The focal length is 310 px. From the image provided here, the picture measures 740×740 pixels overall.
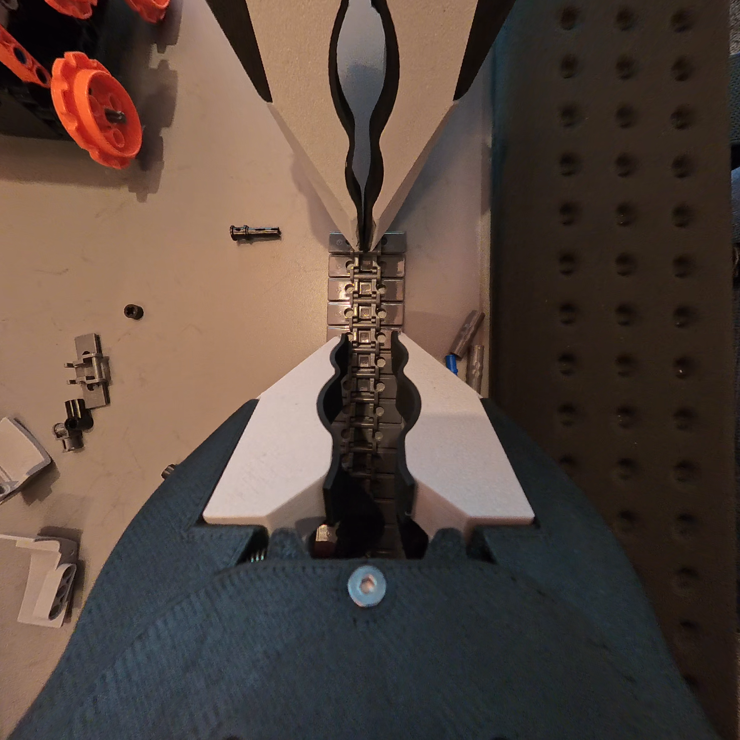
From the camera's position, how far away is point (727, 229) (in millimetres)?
131

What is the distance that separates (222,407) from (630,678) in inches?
6.45

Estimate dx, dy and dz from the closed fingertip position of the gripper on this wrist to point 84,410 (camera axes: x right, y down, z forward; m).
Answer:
(-0.148, 0.036, 0.009)

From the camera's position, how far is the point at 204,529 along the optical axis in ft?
0.200

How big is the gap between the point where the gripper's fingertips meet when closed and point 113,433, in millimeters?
143

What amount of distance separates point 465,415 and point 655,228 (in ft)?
0.419

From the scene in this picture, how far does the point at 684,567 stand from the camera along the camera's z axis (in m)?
0.127

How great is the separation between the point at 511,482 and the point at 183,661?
2.54 inches

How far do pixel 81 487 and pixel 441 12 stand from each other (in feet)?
0.796

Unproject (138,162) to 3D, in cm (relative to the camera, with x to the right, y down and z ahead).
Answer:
(-12.4, -11.2, 16.7)

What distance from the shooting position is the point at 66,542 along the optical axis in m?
0.155

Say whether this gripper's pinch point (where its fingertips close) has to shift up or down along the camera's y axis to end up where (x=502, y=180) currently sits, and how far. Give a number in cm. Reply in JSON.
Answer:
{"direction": "up", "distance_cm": 7.4}

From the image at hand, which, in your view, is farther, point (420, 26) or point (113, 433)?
point (113, 433)

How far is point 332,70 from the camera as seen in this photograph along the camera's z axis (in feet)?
0.292

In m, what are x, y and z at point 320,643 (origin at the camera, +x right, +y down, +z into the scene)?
(-0.007, 0.038, 0.043)

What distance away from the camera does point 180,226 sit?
0.539ft

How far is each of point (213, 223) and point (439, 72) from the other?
0.416 ft

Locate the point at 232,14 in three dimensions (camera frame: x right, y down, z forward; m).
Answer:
(-0.035, -0.090, 0.079)

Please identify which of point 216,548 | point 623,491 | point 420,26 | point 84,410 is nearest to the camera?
point 216,548

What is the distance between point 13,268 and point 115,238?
5.9 centimetres

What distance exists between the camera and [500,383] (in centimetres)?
14.3

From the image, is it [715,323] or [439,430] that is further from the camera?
[715,323]

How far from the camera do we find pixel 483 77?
15.9cm

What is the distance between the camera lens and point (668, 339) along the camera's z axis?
13.1 cm

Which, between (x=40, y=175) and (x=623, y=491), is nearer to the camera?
(x=623, y=491)

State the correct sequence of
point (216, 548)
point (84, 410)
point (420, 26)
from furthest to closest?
point (84, 410) > point (420, 26) > point (216, 548)

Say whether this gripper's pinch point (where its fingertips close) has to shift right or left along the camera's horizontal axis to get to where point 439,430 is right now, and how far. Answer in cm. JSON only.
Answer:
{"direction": "right", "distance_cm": 1.9}
